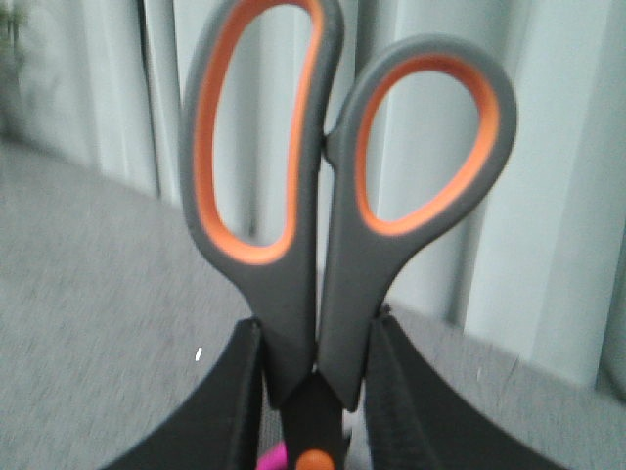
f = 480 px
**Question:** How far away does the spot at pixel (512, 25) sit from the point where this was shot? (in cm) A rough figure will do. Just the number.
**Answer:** 43

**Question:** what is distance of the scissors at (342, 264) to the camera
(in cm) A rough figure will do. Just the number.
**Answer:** 11

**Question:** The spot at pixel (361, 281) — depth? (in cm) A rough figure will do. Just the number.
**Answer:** 11

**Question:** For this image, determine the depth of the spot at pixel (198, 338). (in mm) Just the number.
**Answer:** 475

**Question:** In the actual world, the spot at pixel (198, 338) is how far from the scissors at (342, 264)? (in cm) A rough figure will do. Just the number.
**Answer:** 40

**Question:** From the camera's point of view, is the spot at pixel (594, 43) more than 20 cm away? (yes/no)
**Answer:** Yes

